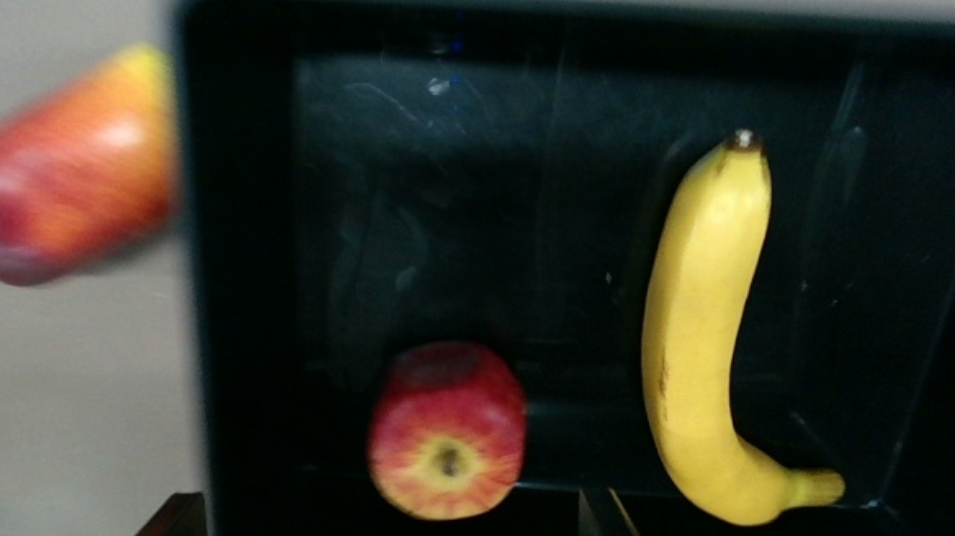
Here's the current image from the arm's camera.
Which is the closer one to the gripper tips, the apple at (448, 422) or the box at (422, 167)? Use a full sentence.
The jaws are nearer to one of the apple at (448, 422) and the box, namely the apple.

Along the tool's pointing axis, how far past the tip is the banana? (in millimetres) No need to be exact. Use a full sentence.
Ignoring sideways offset, the banana is ahead of the fingertips along the approach axis by 96 mm.

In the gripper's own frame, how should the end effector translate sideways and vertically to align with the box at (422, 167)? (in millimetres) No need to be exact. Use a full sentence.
Move the gripper 4 mm to the right and 95 mm up.

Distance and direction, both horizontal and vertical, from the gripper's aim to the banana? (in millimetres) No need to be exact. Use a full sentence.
You point straight at the banana after moving 120 mm to the right and 61 mm up.

